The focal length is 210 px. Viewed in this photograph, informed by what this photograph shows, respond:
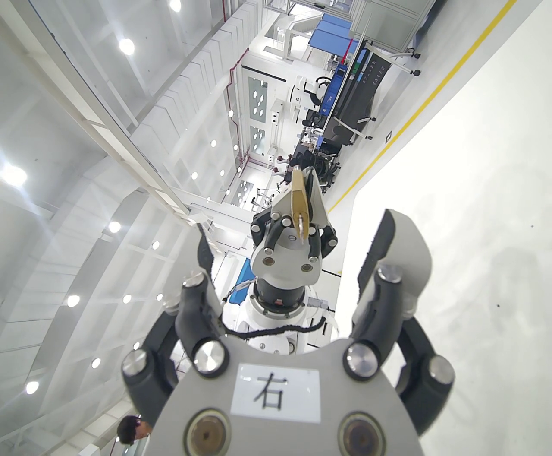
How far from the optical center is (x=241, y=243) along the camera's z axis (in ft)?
19.660

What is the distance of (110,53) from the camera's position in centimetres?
258.8

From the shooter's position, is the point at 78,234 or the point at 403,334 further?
the point at 78,234

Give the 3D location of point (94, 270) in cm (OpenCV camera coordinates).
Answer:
(-301.0, 92.9, 326.5)

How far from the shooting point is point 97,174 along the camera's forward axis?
2818 millimetres

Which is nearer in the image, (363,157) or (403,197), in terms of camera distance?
(403,197)

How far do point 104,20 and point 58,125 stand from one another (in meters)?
1.465

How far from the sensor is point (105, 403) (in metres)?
3.944

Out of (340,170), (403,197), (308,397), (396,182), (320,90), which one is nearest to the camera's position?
(308,397)

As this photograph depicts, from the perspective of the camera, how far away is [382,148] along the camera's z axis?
247.4cm

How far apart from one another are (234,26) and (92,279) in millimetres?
5376

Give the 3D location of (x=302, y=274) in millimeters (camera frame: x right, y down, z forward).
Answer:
(30, 62, 215)

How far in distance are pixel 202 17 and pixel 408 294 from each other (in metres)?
5.495

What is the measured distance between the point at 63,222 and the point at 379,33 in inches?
182.92

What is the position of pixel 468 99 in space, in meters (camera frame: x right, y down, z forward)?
(0.297, -0.176, 0.292)

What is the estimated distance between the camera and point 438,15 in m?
1.956

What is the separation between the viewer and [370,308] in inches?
2.87

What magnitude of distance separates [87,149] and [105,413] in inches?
210.34

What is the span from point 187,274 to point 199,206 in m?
5.174

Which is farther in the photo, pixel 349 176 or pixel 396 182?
pixel 349 176

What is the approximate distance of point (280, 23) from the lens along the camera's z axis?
4.713 meters

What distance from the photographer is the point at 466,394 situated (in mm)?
172

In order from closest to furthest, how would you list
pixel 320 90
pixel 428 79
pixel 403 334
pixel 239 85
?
pixel 403 334 → pixel 428 79 → pixel 320 90 → pixel 239 85
